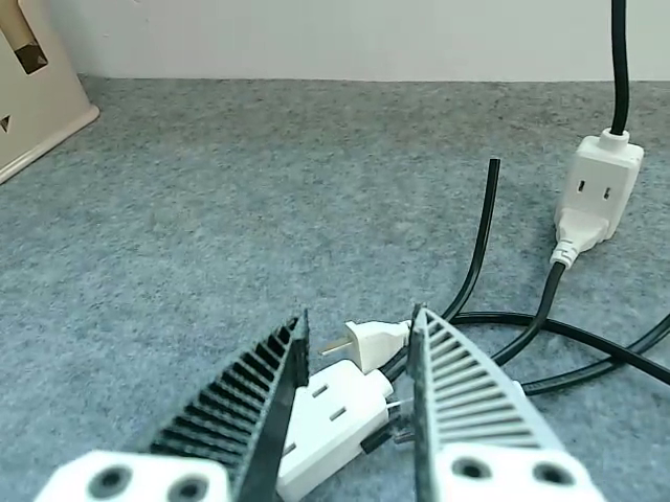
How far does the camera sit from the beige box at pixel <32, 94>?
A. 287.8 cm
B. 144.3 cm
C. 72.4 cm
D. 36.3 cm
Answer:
D
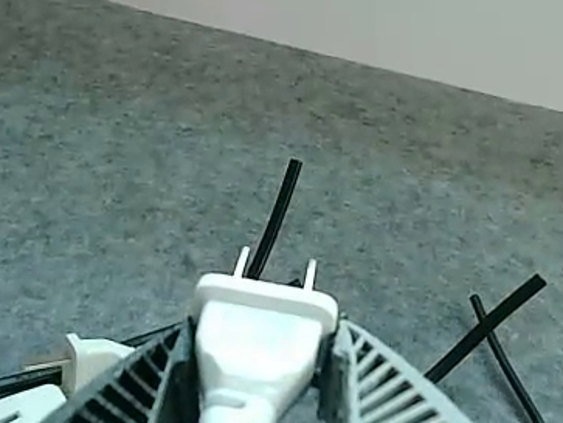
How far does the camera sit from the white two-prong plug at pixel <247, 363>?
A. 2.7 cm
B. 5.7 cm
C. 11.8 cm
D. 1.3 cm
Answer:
C
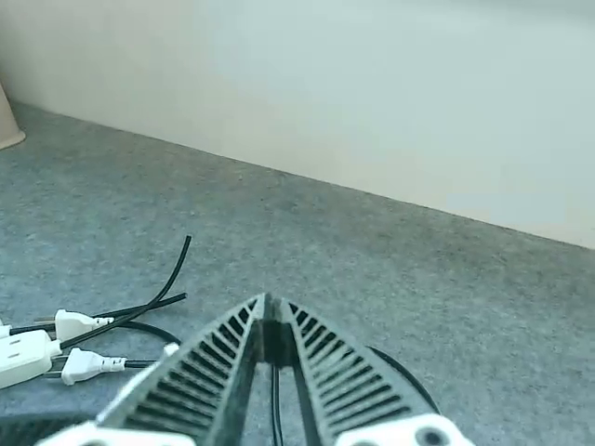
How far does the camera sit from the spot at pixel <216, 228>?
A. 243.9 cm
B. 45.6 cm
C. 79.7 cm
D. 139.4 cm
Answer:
B
